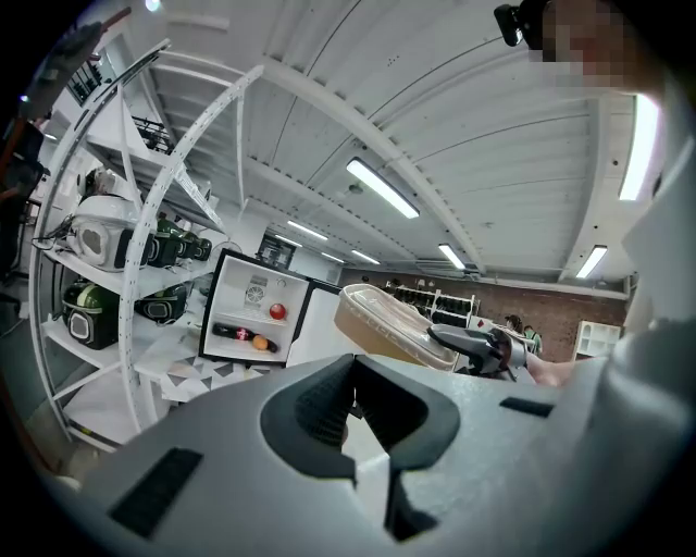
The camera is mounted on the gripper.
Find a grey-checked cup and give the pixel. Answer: I don't see any grey-checked cup in this image.
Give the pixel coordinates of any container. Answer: [384, 323]
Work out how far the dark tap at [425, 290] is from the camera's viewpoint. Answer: I can't see the dark tap here.
